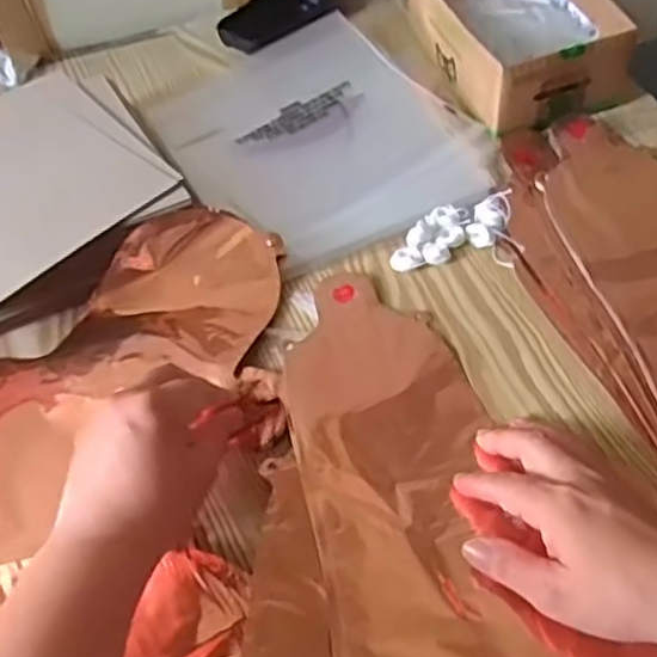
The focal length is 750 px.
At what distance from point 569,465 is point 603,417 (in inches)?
3.46

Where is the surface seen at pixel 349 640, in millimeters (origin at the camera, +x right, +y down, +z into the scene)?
(11, 163, 384)

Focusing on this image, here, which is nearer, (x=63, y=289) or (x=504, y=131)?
(x=63, y=289)

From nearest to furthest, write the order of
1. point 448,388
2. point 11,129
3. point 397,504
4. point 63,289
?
point 397,504 < point 448,388 < point 63,289 < point 11,129

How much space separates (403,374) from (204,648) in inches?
7.78

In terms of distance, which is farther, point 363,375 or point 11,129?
point 11,129

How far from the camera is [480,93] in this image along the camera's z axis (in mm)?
609

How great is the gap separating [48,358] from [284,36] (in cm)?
38.2

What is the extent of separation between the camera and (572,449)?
40.2 centimetres

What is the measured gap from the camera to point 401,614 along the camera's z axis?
391 mm

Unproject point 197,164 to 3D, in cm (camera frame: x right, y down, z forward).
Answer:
(-10.1, -13.0, 62.9)

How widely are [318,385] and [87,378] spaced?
0.150 m

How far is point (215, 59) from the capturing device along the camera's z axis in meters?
0.725

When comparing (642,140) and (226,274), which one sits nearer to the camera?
(226,274)

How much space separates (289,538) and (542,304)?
23.7 cm

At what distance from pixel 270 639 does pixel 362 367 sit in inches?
7.01

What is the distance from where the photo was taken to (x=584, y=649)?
0.371 meters

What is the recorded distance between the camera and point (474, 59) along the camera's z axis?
0.595 meters

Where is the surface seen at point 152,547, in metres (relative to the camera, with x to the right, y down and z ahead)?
(-0.081, 0.104, 0.362)

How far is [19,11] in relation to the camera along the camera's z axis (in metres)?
0.722

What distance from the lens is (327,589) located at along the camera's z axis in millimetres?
401

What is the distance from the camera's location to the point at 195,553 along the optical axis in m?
0.426

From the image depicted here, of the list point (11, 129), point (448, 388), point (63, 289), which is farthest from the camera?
point (11, 129)
